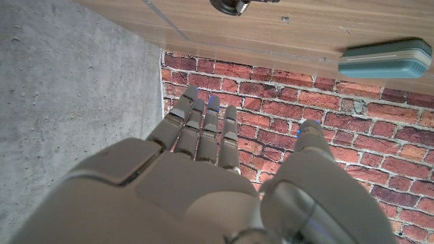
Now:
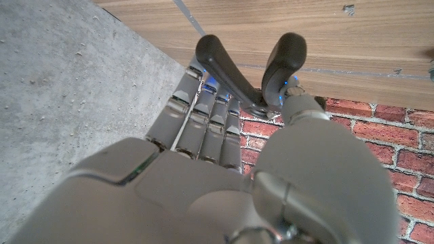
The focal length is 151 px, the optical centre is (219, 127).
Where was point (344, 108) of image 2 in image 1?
[293, 80]
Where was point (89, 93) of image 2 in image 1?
[41, 82]
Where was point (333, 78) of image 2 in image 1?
[283, 59]
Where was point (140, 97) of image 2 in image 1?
[100, 78]
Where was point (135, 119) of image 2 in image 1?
[99, 103]
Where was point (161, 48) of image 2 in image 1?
[114, 20]
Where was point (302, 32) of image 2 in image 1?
[254, 27]
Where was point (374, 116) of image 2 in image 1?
[314, 86]
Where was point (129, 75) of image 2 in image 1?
[83, 56]
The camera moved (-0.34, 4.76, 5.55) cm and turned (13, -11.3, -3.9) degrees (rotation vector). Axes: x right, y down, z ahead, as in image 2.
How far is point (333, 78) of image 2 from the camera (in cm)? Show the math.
Same point in image 1: (283, 59)
Lens distortion: small, but non-square pixels can throw off triangulation
Estimated depth ≈ 43.2 cm
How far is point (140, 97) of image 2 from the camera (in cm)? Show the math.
Same point in image 1: (100, 78)
Lens distortion: small, but non-square pixels can throw off triangulation
Estimated depth ≈ 49.7 cm
